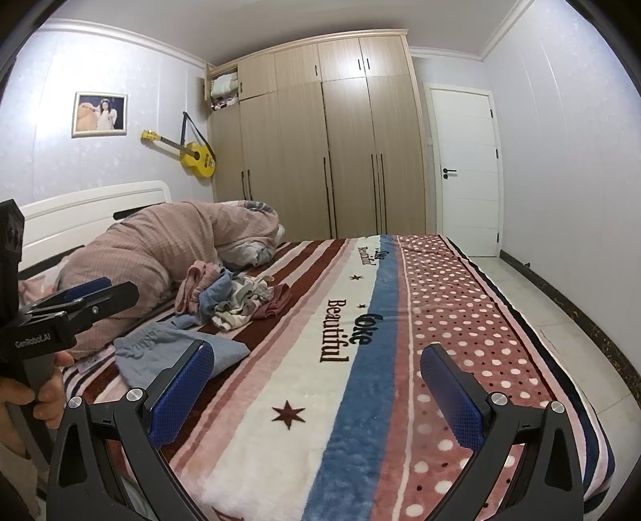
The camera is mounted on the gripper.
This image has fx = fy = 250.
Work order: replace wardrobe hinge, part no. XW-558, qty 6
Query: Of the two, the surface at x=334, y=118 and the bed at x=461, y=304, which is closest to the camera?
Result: the bed at x=461, y=304
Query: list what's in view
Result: There's a bed with a blanket and a pile of clothes on it, a wardrobe, a door, a framed photo, a small yellow guitar and black grippers.
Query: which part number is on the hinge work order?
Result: XW-558
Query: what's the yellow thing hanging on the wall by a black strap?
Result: a small guitar
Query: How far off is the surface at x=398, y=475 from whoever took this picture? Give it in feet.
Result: 0.7 feet
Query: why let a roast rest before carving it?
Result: Resting lets the juices settle back into the meat, so less runs out when you cut it.
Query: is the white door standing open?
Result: No, the white door is closed.
